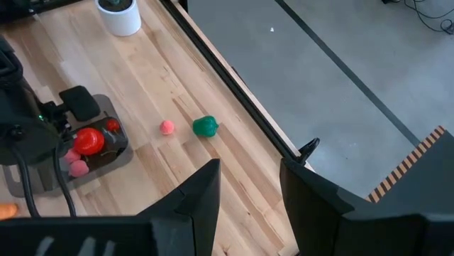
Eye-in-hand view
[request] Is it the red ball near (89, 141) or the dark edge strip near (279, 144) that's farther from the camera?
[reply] dark edge strip
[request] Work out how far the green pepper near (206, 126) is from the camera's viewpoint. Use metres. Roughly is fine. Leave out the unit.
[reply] 0.51
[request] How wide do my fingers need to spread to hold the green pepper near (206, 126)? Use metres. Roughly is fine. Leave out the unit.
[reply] 0.06
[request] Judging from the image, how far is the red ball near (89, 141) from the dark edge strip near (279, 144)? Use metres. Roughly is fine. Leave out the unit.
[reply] 0.41
